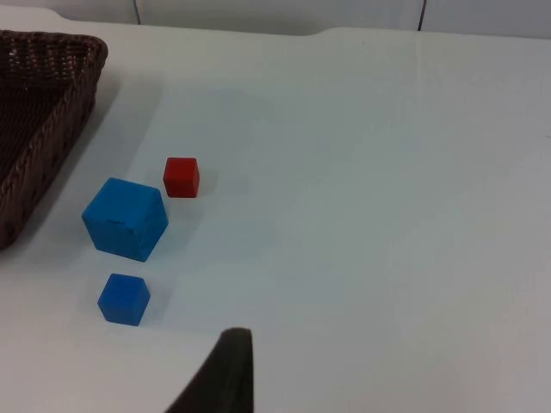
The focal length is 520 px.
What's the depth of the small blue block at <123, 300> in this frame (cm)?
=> 42.7cm
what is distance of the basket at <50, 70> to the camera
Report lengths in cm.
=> 61.6cm
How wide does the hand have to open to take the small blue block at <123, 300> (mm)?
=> 40mm
